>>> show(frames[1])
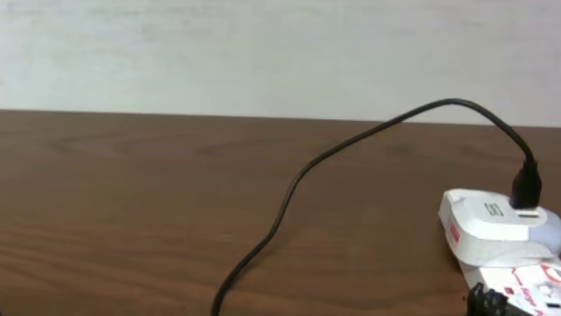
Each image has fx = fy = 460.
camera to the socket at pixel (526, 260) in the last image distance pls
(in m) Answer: approximately 0.326 m
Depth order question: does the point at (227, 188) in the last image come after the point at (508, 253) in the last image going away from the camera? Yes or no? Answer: yes
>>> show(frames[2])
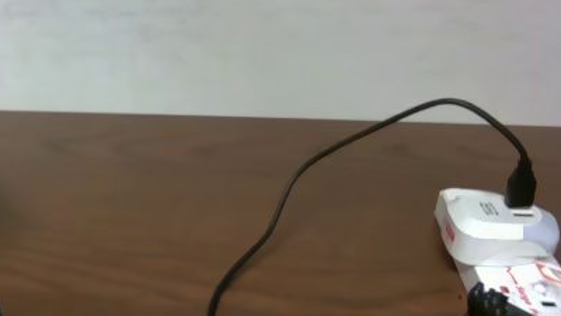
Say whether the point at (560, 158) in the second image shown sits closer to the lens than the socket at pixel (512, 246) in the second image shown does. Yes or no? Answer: no
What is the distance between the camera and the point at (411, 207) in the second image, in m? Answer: approximately 0.436 m
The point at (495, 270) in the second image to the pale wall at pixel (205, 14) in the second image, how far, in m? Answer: approximately 0.425 m
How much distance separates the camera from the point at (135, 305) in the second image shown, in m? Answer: approximately 0.320 m
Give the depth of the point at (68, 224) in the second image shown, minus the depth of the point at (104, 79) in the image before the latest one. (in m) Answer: -0.206 m
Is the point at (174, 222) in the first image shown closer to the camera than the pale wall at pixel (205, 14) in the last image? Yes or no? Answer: yes
